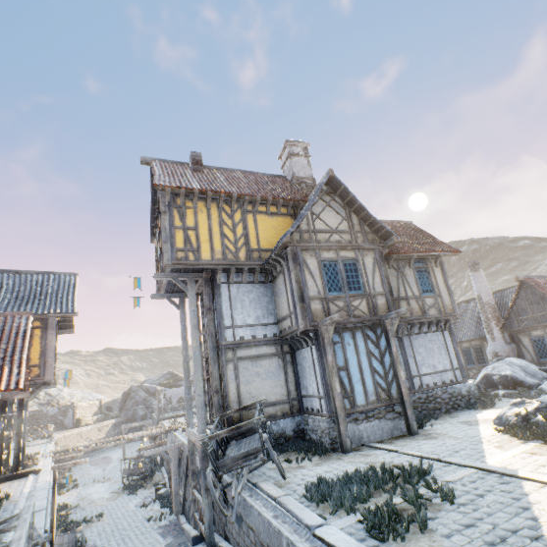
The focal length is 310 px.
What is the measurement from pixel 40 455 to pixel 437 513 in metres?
21.9

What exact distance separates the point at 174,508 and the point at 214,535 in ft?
17.6

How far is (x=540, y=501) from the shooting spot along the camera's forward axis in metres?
4.84

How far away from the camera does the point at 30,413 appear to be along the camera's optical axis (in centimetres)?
3866

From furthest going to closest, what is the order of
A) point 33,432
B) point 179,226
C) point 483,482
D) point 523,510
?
1. point 33,432
2. point 179,226
3. point 483,482
4. point 523,510

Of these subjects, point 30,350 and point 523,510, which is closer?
point 523,510

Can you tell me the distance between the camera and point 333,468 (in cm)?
810

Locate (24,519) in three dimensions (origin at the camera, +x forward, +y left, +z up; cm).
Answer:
(440, 351, -346)

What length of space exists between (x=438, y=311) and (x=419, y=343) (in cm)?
169

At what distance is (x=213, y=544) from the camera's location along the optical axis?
9.63 m

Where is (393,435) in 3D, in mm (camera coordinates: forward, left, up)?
(10412, -4103, -5535)

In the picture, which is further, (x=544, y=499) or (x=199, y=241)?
(x=199, y=241)

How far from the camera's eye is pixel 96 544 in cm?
1351

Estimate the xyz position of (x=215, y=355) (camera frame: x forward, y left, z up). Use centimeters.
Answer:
(1167, 214, -308)

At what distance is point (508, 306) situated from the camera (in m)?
20.9

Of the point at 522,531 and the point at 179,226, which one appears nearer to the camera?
the point at 522,531

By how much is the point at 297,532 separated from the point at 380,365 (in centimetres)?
714

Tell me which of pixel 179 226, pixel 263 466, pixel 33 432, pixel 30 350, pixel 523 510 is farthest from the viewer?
pixel 33 432

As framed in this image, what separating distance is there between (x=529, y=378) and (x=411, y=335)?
21.9 ft

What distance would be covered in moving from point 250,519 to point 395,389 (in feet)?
22.3

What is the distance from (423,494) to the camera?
18.9ft

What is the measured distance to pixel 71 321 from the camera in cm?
1956

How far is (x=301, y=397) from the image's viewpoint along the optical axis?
39.8 feet
